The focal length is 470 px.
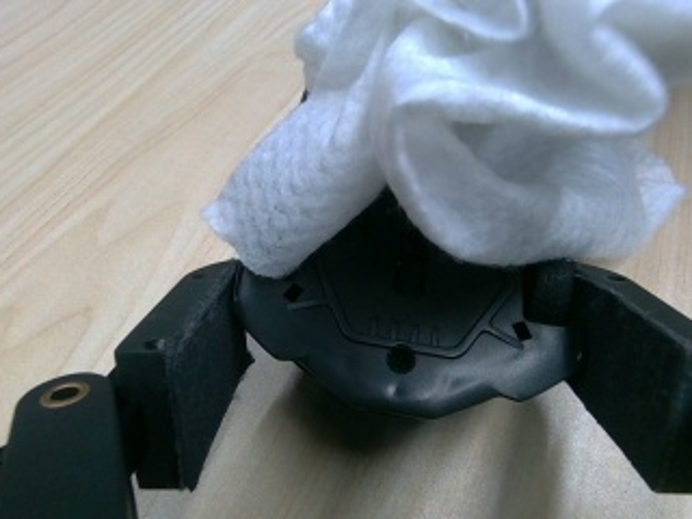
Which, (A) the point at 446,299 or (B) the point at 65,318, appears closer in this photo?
(A) the point at 446,299

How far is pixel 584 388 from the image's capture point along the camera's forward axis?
3.29 inches

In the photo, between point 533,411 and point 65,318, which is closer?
point 533,411

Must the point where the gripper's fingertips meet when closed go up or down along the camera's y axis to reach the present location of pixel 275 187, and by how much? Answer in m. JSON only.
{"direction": "up", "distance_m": 0.018}

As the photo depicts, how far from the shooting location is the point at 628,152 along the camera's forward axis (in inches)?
2.76

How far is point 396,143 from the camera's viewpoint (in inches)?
2.24

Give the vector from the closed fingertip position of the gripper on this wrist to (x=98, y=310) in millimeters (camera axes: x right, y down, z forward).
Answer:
(-82, 7, 19)

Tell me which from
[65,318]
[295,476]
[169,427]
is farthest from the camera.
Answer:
[65,318]

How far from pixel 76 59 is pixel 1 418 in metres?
0.15

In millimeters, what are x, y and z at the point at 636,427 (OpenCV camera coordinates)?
(45, 26, 70)

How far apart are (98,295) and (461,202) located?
0.11 meters

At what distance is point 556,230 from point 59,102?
19.3 centimetres

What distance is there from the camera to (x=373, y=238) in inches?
3.34

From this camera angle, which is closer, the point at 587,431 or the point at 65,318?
the point at 587,431

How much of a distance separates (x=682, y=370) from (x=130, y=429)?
7.4 centimetres

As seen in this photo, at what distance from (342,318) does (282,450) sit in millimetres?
46

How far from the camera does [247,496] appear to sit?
0.10 m

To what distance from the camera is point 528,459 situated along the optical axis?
103 mm

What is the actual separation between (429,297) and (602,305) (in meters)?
0.03

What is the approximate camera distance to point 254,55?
7.61 inches

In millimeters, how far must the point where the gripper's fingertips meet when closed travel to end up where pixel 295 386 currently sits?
35

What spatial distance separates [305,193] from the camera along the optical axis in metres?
0.07

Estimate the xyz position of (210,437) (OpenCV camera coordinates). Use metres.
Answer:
(-0.022, 0.029, 0.077)

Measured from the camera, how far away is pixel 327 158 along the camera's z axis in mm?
65

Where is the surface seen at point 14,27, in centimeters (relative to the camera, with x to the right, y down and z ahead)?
(-15.2, -10.7, 21.8)

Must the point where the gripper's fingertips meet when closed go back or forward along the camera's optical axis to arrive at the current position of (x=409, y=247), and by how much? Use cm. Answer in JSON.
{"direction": "back", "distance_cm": 2.9}

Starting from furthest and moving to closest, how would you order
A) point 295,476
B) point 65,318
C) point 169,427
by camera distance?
point 65,318
point 295,476
point 169,427
